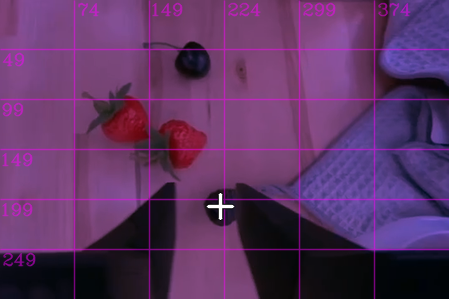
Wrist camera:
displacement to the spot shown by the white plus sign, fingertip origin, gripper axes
Right 1.1 cm; down 4.1 cm; forward 5.6 cm

